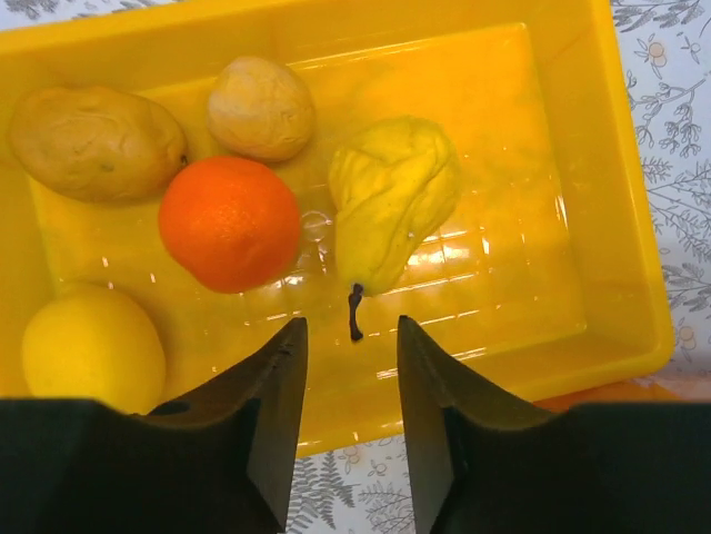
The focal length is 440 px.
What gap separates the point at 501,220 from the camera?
0.30 meters

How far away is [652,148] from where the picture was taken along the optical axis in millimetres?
307

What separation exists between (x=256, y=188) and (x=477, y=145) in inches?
6.23

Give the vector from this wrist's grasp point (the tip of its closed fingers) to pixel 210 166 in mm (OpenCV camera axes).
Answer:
(-74, -74, 77)

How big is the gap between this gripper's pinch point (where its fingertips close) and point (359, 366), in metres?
0.15

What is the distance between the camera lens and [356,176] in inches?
5.84

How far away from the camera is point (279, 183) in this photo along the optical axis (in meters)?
0.24

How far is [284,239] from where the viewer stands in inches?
9.28

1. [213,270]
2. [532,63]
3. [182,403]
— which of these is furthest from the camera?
[532,63]

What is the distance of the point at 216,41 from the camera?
24.7cm

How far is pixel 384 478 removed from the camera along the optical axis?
297 millimetres

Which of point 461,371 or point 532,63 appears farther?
point 532,63

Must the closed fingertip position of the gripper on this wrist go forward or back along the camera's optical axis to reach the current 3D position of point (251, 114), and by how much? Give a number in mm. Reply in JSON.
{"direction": "forward", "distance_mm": 80}

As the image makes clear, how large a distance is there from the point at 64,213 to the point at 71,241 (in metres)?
0.02

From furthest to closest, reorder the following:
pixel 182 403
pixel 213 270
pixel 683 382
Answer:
1. pixel 683 382
2. pixel 213 270
3. pixel 182 403

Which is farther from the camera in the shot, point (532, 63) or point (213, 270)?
point (532, 63)

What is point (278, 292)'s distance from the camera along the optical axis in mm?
289

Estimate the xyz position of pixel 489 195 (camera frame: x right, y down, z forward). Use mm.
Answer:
(91, -52, 297)

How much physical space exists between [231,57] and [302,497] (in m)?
0.29

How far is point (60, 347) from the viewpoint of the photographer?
8.69 inches

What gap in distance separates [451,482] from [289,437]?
0.184ft

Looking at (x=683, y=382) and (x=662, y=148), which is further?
(x=662, y=148)

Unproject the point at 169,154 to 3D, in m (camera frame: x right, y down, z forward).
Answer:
(-0.104, -0.065, 0.241)

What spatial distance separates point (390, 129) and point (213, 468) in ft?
0.41

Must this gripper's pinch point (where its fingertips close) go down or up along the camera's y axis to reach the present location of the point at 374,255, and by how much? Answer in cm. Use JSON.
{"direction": "up", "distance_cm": 2.5}

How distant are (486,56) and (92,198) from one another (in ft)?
0.87

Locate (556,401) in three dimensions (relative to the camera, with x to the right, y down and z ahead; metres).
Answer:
(0.113, 0.073, 0.245)
